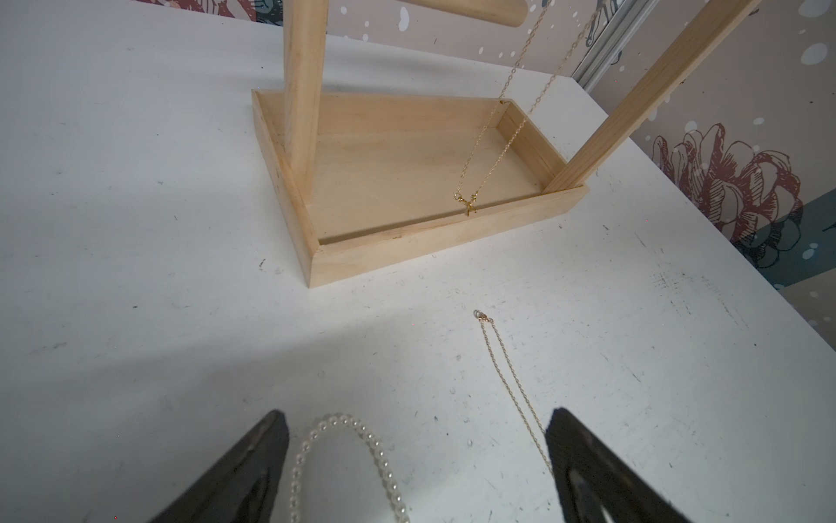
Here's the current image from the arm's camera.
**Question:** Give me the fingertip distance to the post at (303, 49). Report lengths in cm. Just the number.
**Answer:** 15.7

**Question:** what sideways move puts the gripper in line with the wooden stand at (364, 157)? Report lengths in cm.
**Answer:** left by 4.9

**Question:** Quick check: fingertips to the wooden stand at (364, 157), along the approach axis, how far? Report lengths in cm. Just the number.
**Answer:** 22.6

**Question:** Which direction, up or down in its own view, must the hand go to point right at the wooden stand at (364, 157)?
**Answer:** up

